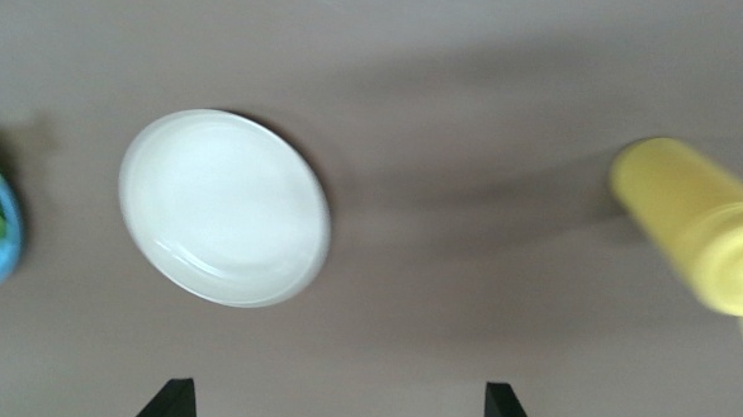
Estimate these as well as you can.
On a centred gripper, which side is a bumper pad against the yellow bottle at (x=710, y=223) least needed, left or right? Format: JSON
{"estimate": "left"}
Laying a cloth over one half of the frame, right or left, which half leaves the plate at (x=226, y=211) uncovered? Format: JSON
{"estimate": "right"}
